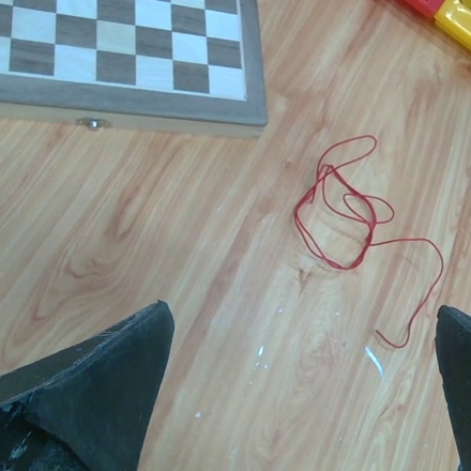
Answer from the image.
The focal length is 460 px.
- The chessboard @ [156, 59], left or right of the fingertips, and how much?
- 129 mm left.
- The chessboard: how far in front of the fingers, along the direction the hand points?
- ~305 mm.
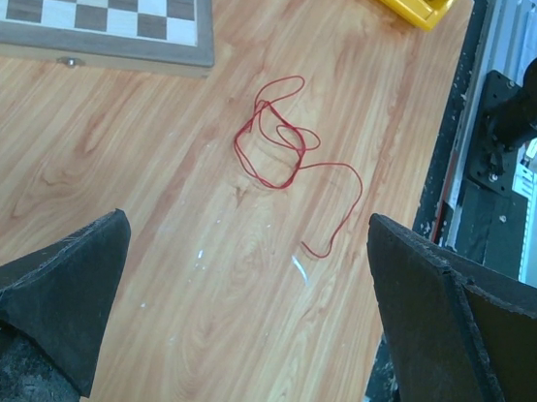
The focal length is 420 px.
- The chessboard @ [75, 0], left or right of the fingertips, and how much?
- 180 mm left.
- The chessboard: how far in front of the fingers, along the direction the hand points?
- ~326 mm.
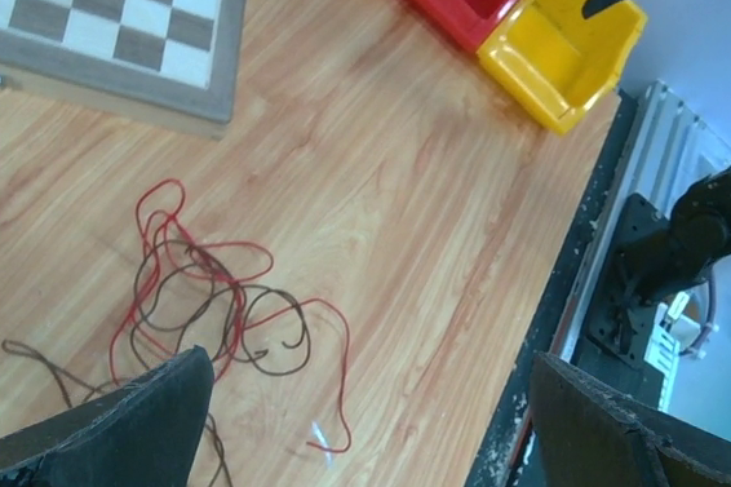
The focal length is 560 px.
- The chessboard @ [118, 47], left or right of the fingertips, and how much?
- 174 mm left.
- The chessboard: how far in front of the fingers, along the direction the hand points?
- ~291 mm.
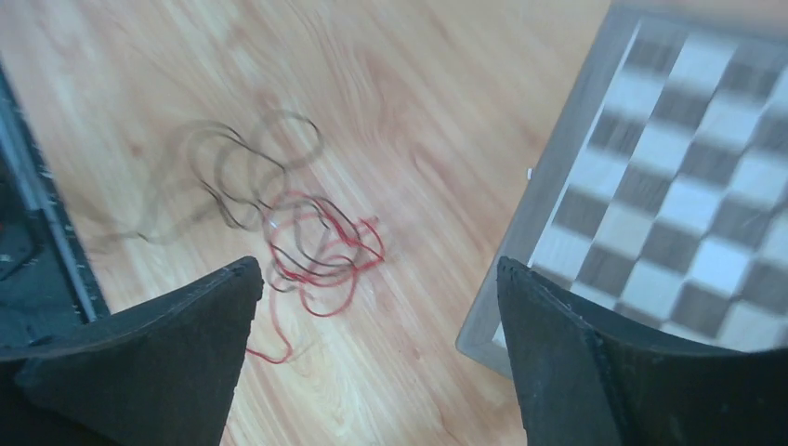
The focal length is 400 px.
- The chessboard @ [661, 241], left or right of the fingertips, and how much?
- 191 mm right.
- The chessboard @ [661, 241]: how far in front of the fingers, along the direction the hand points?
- ~81 mm.
